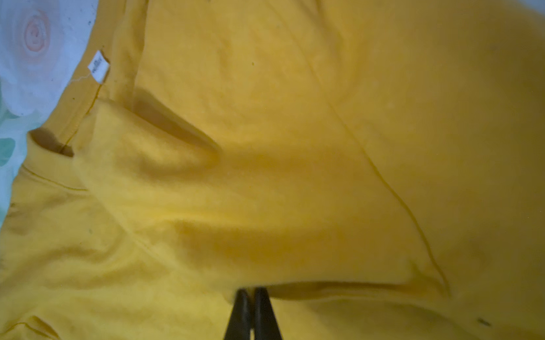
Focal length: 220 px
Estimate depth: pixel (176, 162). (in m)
0.106 meters

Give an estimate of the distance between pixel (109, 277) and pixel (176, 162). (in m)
0.098 meters

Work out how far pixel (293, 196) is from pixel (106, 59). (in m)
0.145 meters

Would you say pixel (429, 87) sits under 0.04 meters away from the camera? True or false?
False

